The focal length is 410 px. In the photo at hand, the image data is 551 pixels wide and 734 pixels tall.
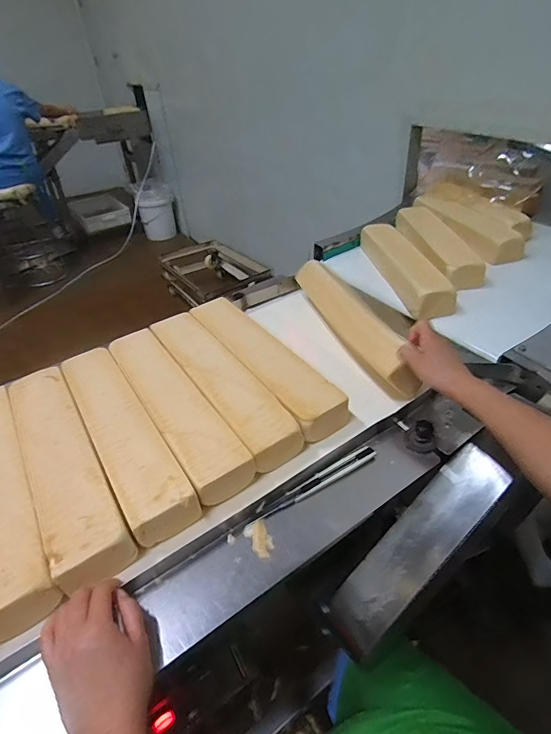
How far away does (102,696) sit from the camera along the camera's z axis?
0.325 meters

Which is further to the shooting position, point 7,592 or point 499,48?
point 499,48

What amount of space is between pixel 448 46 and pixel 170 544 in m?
1.330

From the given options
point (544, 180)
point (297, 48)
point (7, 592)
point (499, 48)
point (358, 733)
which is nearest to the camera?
point (7, 592)

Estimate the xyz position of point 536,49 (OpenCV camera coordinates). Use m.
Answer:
(0.679, -0.826, 1.058)

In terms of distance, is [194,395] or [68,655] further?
[194,395]

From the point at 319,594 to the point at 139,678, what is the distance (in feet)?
0.987

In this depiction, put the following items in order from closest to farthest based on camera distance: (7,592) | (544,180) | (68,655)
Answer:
(68,655), (7,592), (544,180)

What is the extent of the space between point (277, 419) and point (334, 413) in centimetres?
10.4

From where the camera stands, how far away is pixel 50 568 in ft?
1.326

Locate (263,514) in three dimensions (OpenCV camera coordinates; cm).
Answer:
(-1.4, 17.5, 48.0)

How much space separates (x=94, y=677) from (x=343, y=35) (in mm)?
1750

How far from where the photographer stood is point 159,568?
1.447ft

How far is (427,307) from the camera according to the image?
74.6cm

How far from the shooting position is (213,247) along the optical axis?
2.767 m

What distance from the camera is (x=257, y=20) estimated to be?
1664 mm

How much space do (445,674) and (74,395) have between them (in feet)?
2.156

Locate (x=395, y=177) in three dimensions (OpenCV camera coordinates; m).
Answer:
(0.413, -0.652, 1.399)

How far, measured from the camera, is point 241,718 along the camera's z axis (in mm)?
1004

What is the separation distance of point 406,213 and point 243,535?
90.2 centimetres

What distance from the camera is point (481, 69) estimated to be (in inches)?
41.45

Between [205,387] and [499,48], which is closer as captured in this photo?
[205,387]

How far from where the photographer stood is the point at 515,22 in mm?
949
